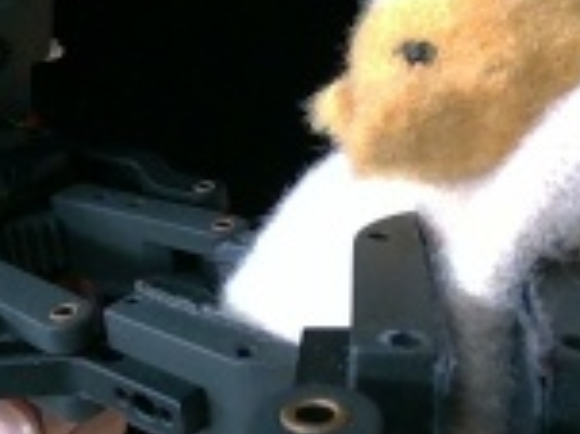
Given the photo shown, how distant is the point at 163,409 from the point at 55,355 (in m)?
0.02

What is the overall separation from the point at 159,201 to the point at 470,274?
10.9 cm

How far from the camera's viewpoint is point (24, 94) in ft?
0.68

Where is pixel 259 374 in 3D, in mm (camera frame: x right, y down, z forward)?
(-4, 24, 128)

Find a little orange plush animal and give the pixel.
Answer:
(462,63)

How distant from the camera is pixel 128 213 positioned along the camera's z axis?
0.19 meters

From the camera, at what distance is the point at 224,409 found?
13.5 centimetres

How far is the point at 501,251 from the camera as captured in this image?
93 mm

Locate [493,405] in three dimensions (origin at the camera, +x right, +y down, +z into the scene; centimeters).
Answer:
(2.3, 2.1, 9.0)

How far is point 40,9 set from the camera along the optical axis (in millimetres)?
199

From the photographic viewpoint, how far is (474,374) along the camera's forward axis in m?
0.09

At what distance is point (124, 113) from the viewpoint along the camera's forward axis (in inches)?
39.41

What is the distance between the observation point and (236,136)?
1044 mm
